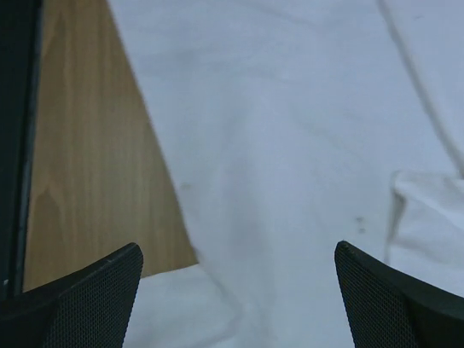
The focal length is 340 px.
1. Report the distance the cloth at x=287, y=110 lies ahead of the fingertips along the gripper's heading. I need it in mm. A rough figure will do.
Approximately 215 mm
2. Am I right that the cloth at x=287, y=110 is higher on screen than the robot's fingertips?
Yes
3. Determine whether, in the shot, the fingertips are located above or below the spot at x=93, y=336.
Above
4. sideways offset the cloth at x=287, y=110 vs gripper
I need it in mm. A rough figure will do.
Right 47 mm
